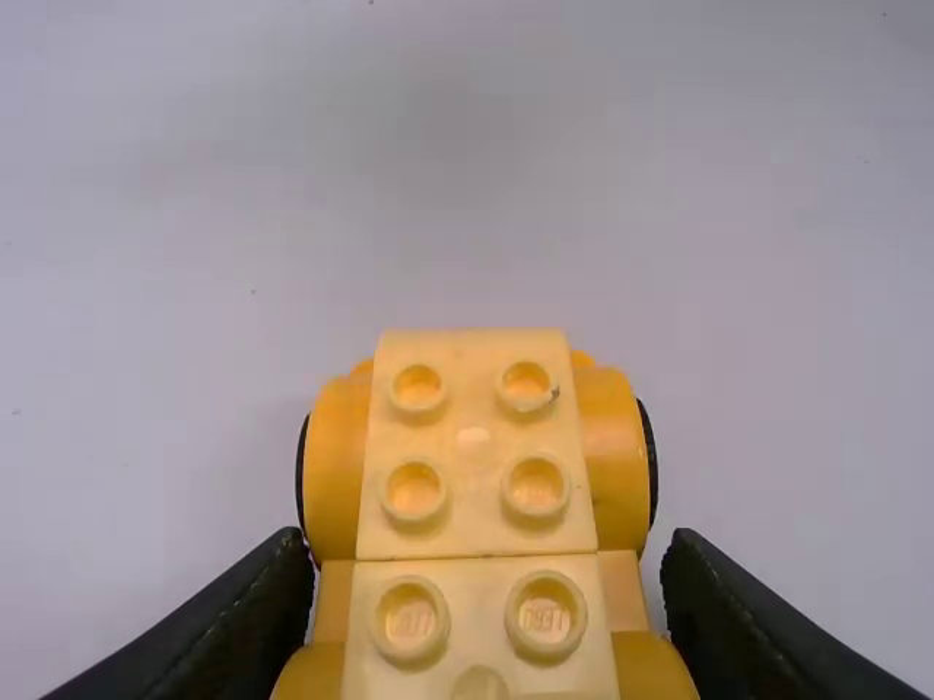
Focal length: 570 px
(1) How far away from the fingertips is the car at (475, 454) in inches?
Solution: 0.9 in
